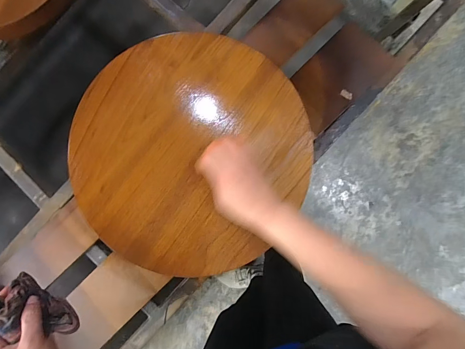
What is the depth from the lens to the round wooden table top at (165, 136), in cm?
48.1
